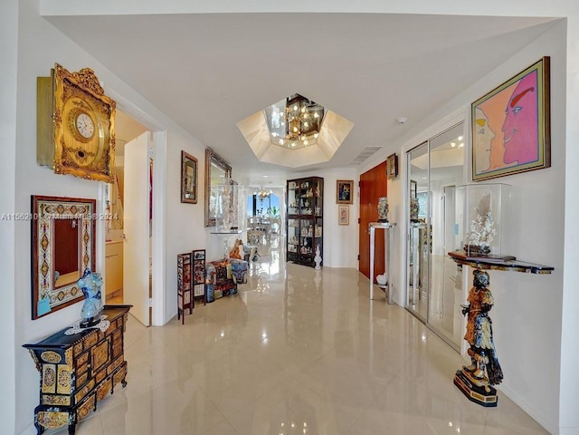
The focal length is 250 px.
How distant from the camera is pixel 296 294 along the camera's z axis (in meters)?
4.30

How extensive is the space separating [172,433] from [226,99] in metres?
2.81

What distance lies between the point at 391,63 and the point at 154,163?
2.78m

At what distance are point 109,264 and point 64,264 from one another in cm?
270

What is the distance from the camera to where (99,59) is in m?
1.92

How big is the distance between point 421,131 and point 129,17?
3.19 metres

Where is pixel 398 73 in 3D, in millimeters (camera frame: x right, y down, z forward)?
(927, -1219, 2084)

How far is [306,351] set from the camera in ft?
8.21

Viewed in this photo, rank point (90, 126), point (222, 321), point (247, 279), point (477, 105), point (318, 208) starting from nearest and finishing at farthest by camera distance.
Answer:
point (90, 126), point (477, 105), point (222, 321), point (247, 279), point (318, 208)

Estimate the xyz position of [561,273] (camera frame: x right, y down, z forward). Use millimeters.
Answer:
(1688, 345, 1522)

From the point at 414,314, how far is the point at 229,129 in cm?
373

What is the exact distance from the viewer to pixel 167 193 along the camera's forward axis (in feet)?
10.3

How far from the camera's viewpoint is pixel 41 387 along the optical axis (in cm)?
150

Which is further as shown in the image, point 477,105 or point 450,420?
point 477,105

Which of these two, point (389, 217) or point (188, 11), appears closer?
point (188, 11)

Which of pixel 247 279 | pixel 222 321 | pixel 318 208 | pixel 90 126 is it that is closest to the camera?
pixel 90 126

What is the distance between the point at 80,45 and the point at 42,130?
0.75 meters

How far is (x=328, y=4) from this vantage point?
4.73 ft

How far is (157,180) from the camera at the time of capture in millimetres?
3043

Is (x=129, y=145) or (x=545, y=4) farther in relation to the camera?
(x=129, y=145)

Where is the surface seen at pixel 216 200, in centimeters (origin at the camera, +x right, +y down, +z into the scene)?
(-148, -34, 498)

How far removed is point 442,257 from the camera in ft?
10.2

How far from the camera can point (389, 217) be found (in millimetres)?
4270
